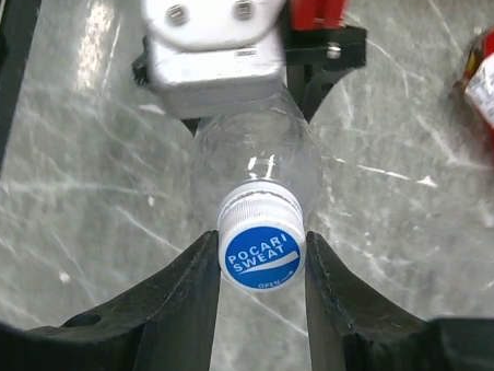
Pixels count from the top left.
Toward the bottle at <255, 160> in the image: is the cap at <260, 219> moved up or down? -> up
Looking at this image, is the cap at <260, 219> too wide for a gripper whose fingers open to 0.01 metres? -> yes
